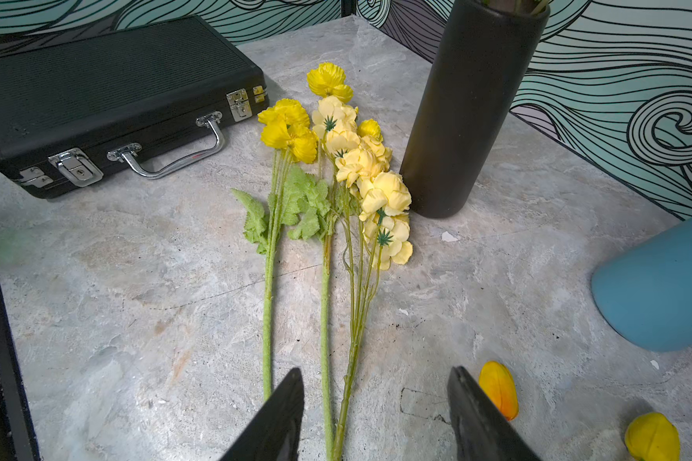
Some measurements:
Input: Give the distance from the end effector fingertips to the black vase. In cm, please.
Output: 23.5 cm
